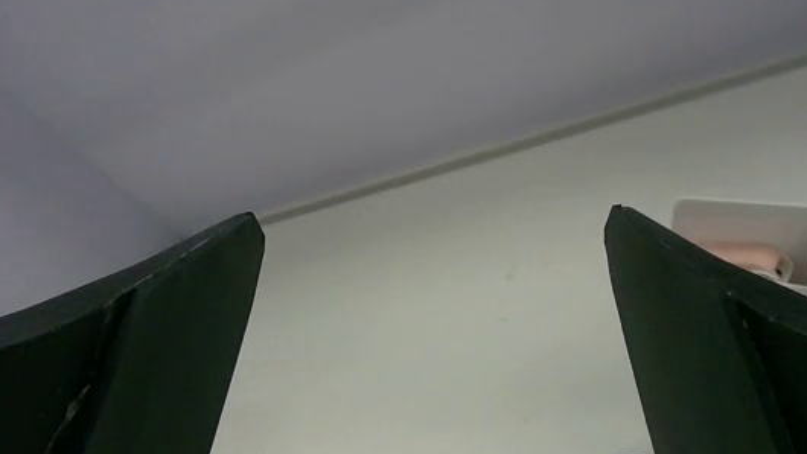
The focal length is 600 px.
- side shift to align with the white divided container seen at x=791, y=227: 9.1 in to the right
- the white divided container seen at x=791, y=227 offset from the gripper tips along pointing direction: 5.2 in
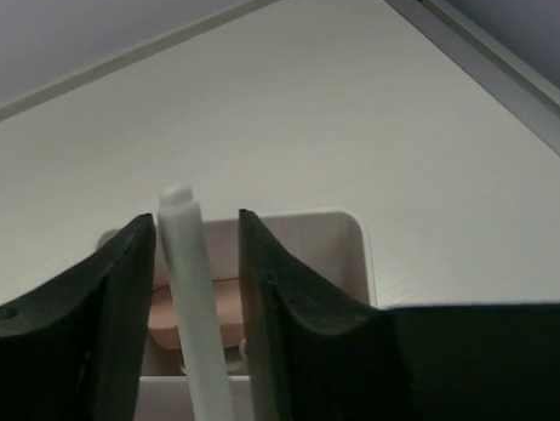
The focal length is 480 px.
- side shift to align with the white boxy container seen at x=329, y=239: 1.8 in to the right
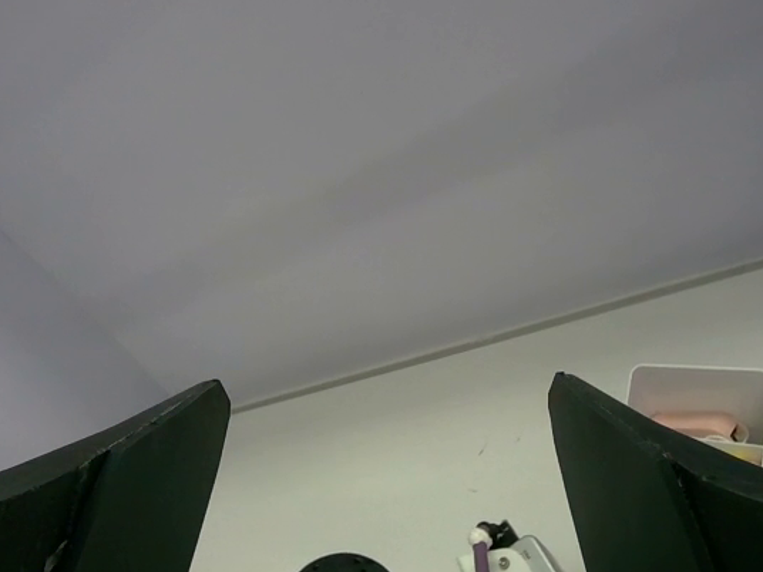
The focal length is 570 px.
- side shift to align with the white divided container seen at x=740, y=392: 9.5 in to the right
